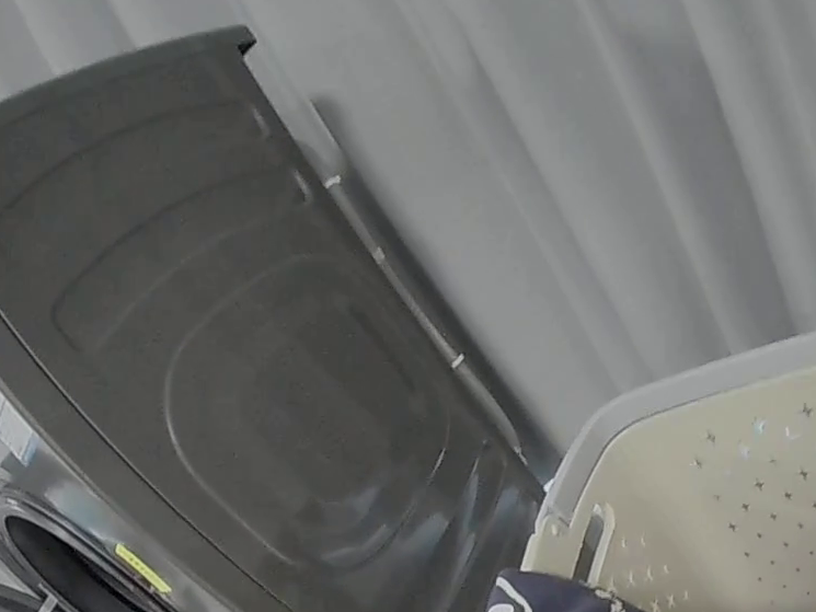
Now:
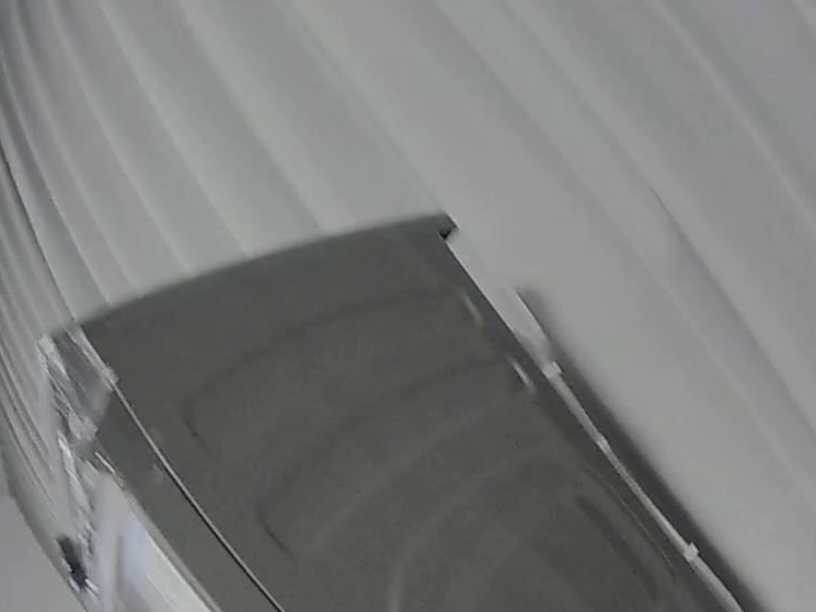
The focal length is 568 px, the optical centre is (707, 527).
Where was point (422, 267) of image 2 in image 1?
[219, 79]
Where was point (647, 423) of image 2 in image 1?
[430, 237]
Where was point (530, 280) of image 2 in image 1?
[329, 94]
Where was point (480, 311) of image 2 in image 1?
[268, 121]
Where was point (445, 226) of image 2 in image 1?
[244, 39]
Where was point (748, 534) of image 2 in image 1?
[523, 351]
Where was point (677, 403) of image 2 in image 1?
[461, 219]
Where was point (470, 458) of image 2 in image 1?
[245, 261]
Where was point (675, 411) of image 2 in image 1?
[458, 226]
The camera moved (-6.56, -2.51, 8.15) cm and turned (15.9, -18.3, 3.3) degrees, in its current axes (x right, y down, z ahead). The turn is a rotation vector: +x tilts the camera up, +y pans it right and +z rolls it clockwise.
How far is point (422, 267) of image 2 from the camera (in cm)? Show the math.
Same point in image 1: (219, 79)
Lens distortion: too large to triangulate
Depth: about 47.3 cm
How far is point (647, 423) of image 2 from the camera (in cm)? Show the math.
Same point in image 1: (430, 237)
Lens distortion: too large to triangulate
Depth: about 72.8 cm
